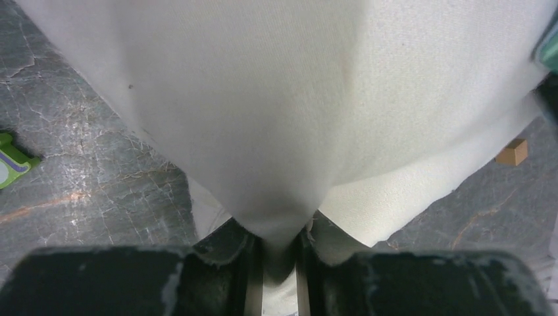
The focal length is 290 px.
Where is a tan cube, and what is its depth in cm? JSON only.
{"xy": [512, 151], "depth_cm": 41.8}
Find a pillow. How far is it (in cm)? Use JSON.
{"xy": [276, 131], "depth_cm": 12.7}
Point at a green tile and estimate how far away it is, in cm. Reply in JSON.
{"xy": [12, 161], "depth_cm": 17.5}
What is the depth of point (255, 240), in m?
0.08
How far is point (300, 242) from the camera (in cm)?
8.0
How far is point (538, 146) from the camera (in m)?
0.50
